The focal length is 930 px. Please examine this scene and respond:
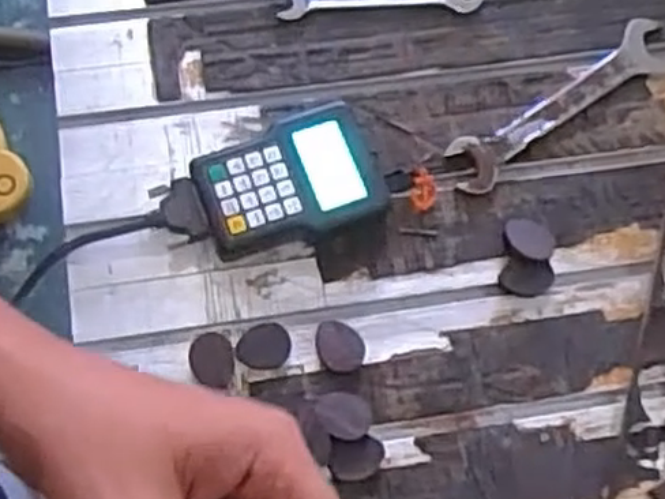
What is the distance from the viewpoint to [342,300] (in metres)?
0.769

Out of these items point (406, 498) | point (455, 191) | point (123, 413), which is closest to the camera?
point (123, 413)

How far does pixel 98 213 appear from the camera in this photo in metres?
0.768

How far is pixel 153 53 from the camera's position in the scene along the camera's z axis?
2.683 ft

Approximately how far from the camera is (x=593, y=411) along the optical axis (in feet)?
2.489

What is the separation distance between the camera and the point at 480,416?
74.8cm

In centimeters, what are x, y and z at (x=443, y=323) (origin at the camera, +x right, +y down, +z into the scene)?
(9.0, 6.0, 77.0)

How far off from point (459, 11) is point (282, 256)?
0.290 metres

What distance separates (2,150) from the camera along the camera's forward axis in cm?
151.9

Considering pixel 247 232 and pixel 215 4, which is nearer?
pixel 247 232

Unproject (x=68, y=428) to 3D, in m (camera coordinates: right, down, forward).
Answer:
(-0.081, 0.055, 0.284)

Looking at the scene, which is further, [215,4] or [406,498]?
[215,4]

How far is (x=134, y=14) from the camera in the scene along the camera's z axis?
0.828m

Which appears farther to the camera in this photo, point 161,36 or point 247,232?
point 161,36

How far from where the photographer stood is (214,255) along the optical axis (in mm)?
762

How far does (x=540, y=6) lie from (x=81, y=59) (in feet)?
1.404

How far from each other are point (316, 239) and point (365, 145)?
0.089 m

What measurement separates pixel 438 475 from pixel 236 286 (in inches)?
8.51

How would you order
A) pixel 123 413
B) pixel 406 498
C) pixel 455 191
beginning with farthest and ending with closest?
pixel 455 191, pixel 406 498, pixel 123 413

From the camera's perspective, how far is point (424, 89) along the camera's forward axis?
83.0cm

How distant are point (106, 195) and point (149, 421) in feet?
1.682

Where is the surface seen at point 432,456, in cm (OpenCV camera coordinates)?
(7.7, 15.9, 73.3)

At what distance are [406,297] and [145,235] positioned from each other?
22.2cm
